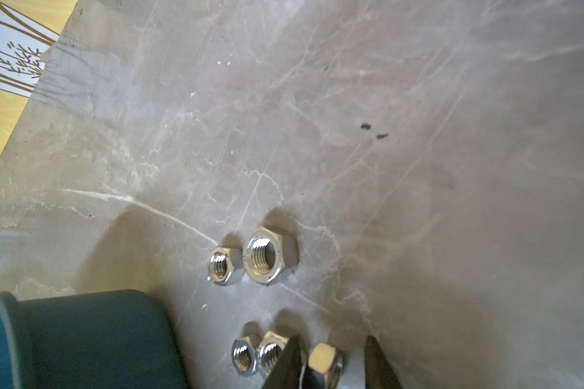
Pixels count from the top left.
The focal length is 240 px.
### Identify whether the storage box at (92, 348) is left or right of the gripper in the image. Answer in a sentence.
It's left for the storage box.

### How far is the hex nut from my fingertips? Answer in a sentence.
The hex nut is 8 millimetres away.

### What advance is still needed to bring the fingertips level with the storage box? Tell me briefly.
13 millimetres ahead.

